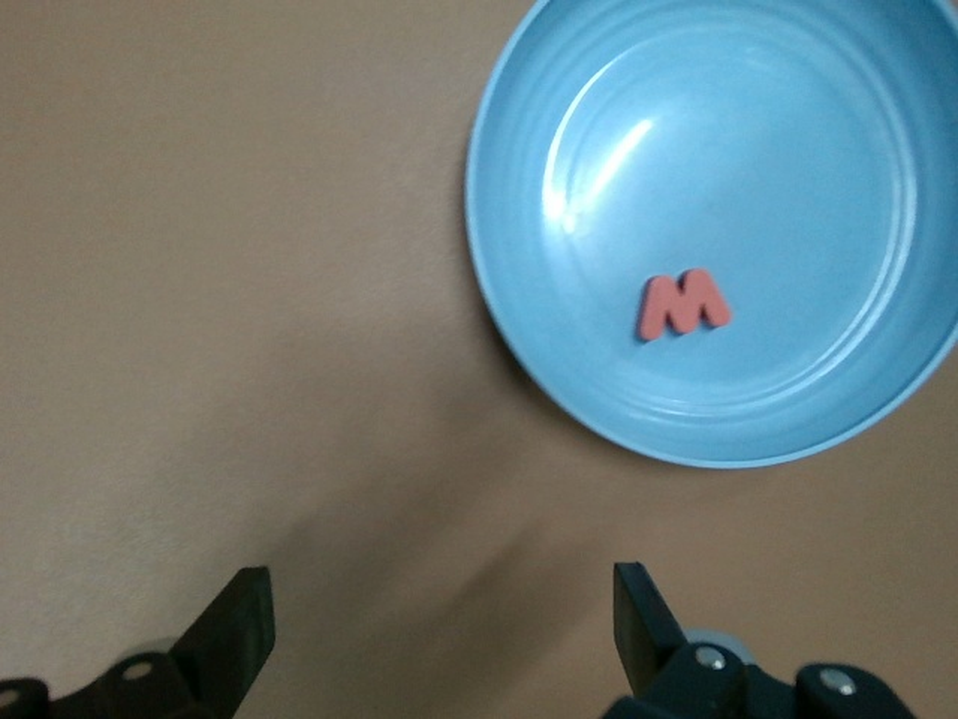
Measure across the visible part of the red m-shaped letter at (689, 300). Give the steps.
Actual size ≈ 3.2 cm
Edge pixels: (641, 310), (721, 295)
Size in pixels = sqrt((721 - 641)^2 + (310 - 295)^2) = 81 px
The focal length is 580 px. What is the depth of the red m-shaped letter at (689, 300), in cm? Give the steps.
Distance from the camera = focal length * actual size / size in pixels = 580 * 3.2 / 81 = 22.9 cm
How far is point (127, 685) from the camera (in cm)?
9.9
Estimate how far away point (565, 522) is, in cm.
23.8
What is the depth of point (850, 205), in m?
0.228
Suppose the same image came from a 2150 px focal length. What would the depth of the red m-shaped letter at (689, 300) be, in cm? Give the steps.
Distance from the camera = focal length * actual size / size in pixels = 2150 * 3.2 / 81 = 84.9 cm
